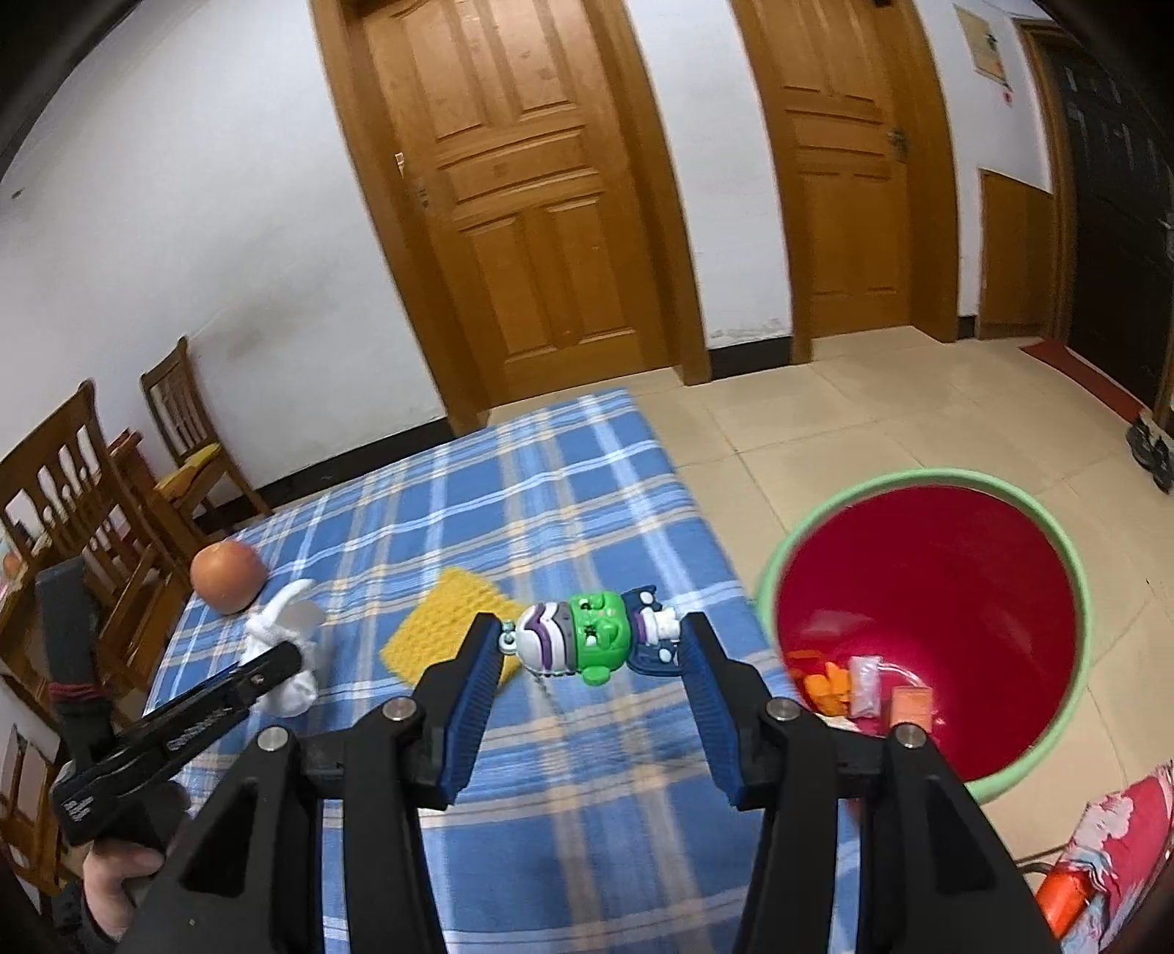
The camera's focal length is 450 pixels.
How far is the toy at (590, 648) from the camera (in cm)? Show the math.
Actual size ≈ 2.6 cm
Endpoints: (584, 594), (595, 686)
Size in the image = √((595 − 584)² + (686 − 594)²) = 93 px
Distance = focal length × actual size ÷ size in the image = 450 × 2.6 ÷ 93 = 12.6 cm
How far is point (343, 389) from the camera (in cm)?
145.7
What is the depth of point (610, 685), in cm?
20.6
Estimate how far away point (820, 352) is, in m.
1.610
